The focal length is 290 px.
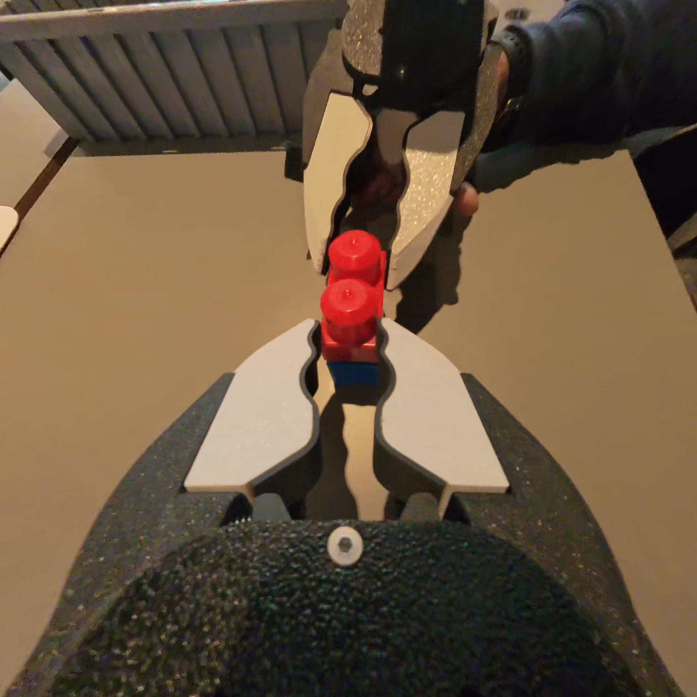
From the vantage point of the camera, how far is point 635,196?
0.251 m

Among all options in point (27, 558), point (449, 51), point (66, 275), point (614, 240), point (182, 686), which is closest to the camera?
point (182, 686)

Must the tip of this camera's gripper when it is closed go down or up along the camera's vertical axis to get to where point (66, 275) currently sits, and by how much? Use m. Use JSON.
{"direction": "up", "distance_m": 0.053}

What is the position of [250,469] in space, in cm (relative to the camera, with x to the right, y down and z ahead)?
(-2.2, 2.7, 6.5)

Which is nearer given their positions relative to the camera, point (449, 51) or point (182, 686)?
point (182, 686)

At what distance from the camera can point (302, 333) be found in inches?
4.42

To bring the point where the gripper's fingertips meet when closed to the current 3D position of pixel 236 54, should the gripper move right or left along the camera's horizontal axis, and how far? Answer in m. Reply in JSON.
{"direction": "left", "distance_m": 0.098}

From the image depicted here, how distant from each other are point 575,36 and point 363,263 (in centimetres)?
24.9

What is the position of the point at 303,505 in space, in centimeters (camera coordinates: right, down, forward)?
(-2.7, 9.2, 17.2)

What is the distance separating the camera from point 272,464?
0.066m

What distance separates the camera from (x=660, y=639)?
0.456ft

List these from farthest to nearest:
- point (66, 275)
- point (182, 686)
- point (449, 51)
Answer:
point (66, 275) > point (449, 51) > point (182, 686)

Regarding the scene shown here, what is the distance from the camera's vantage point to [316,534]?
0.165 ft

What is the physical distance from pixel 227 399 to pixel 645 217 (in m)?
0.344

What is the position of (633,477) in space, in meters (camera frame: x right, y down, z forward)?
(0.163, 0.074, 0.167)

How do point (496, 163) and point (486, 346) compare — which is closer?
point (486, 346)

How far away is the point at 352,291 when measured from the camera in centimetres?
13.3

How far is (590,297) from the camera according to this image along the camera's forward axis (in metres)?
0.215

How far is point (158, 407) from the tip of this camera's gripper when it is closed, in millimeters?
154

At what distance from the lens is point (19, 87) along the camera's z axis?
15.91 inches

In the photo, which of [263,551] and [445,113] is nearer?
[263,551]

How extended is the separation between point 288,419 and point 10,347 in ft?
0.968

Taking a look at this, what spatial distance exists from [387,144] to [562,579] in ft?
0.684

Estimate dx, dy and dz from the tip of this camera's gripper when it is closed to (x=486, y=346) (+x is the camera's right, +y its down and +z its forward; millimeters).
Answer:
(97, 10, 63)

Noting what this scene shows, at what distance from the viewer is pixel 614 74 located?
0.743 feet

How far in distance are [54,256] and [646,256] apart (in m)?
0.503

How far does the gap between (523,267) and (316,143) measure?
0.177m
